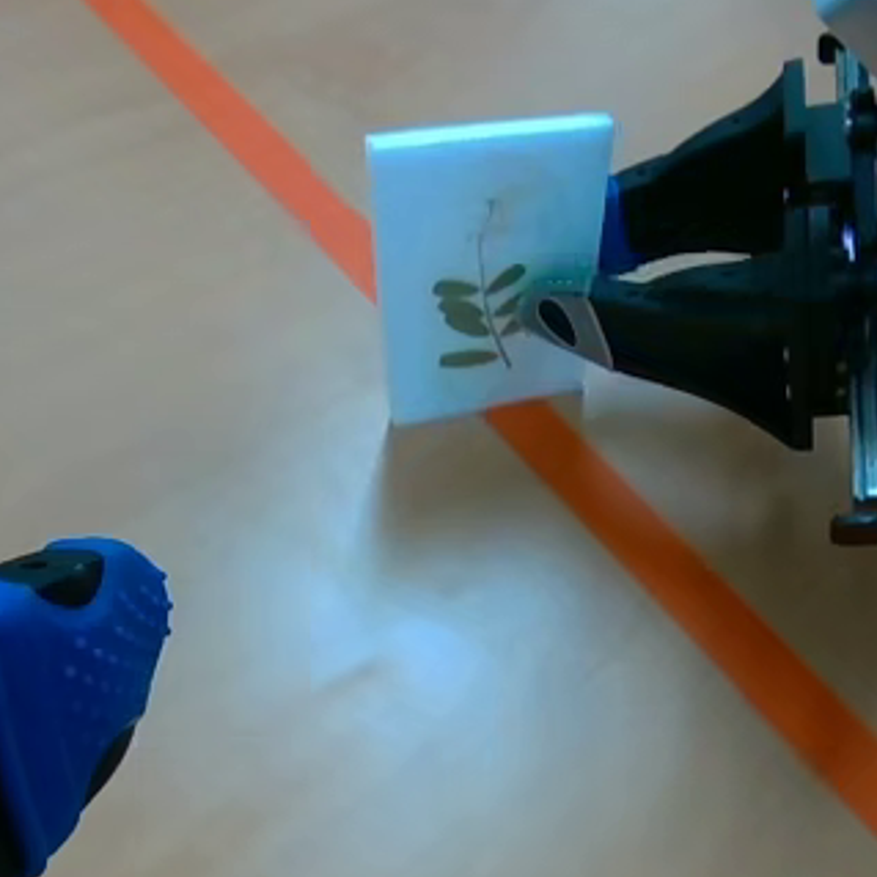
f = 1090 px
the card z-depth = 0.279 m
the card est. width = 0.057 m
